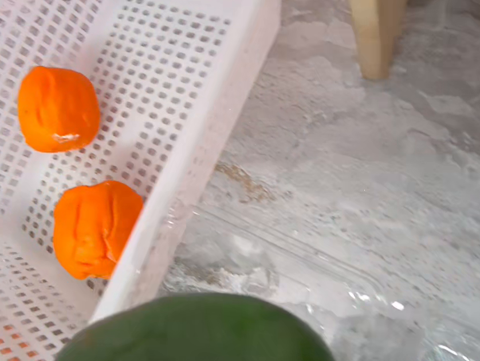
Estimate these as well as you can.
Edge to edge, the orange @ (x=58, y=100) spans 2.7 inches.
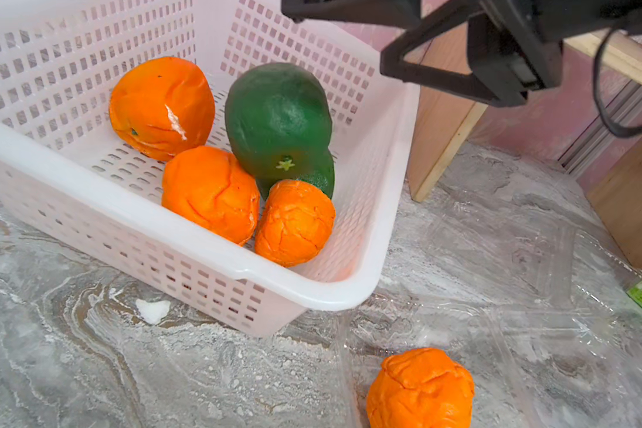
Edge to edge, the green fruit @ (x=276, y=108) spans 2.8 inches.
